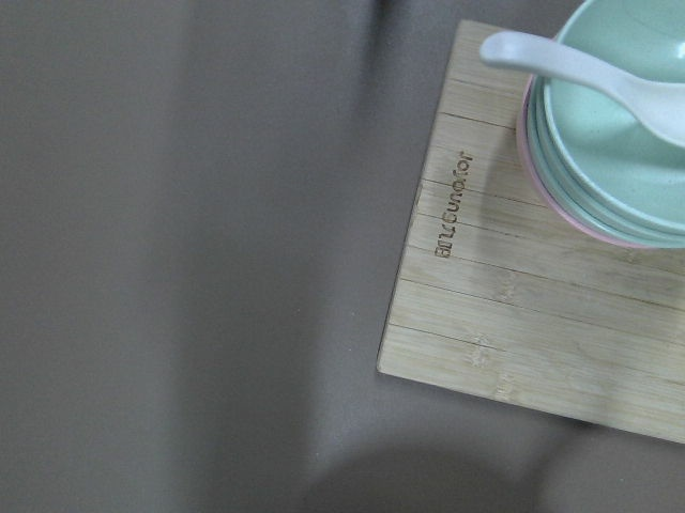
- Guess how far the wooden board at (x=513, y=311) is from the lens. [metres] Roughly is fine. Format: JSON
- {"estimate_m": 0.33}
